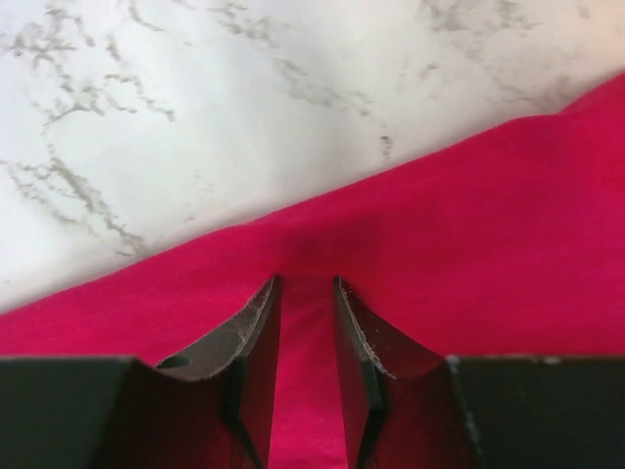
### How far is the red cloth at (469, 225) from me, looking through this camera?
0.138 m

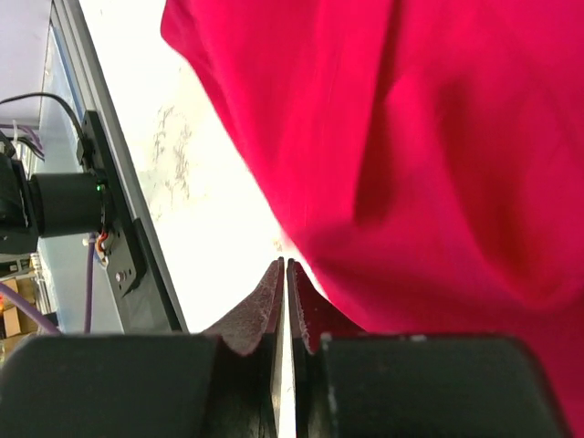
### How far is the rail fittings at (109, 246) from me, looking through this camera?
0.370 m

